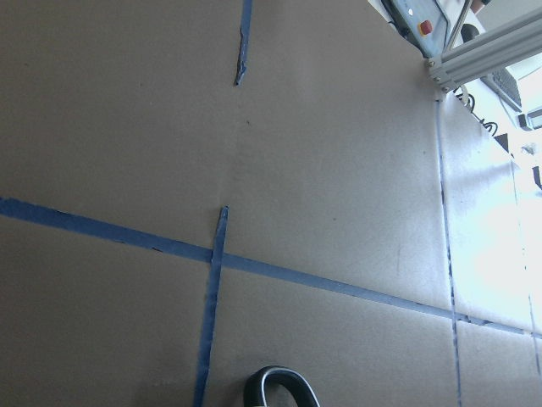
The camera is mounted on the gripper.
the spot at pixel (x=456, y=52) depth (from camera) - 605 millimetres
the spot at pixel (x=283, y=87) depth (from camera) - 370 millimetres
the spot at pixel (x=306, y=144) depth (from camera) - 376 millimetres
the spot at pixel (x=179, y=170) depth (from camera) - 269 millimetres
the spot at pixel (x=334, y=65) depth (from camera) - 443 millimetres
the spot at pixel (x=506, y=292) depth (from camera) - 705 millimetres
